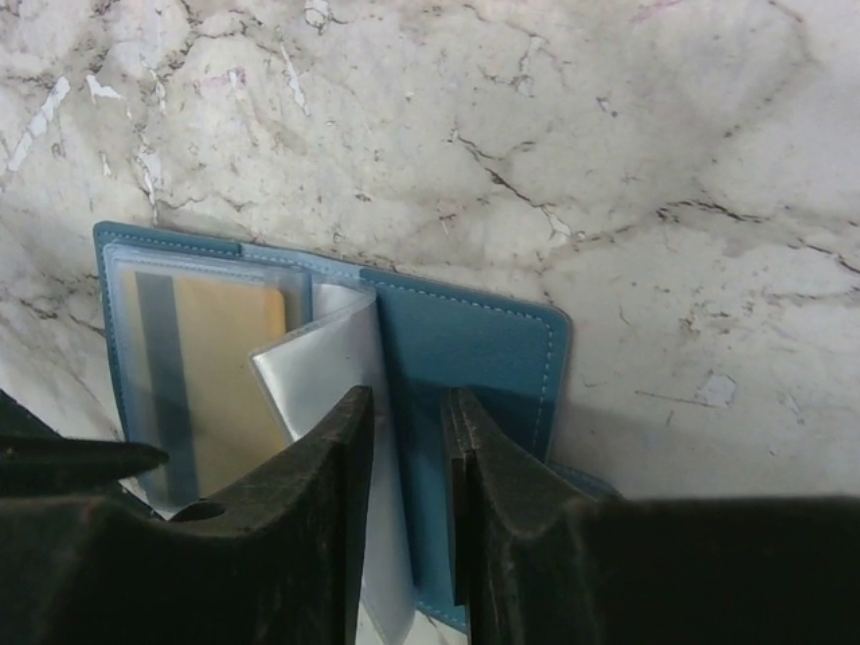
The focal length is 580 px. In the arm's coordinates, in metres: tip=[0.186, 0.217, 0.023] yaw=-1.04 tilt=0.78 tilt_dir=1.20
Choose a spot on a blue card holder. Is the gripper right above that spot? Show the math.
Blue card holder: at (480, 341)
Spot straight below the gripper: (430, 384)
Error right in the image ~ 0.015 m
Error up in the image ~ 0.014 m
Image right, in the arm's axes = (cos(yaw), sin(yaw)) = (cos(-1.04), sin(-1.04)) = (0.506, -0.862)
Image up, in the arm's axes = (-sin(yaw), cos(yaw)) = (0.862, 0.506)
Move = error right * image right + error up * image up = 0.015 * (0.506, -0.862) + 0.014 * (0.862, 0.506) = (0.020, -0.006) m
Goal = tip + move = (0.186, 0.217) + (0.020, -0.006) = (0.206, 0.211) m
Distance to move = sqrt(0.020**2 + (-0.006)**2) = 0.021 m
Lined up (within 0.02 m)? 0.021 >= 0.02, so no
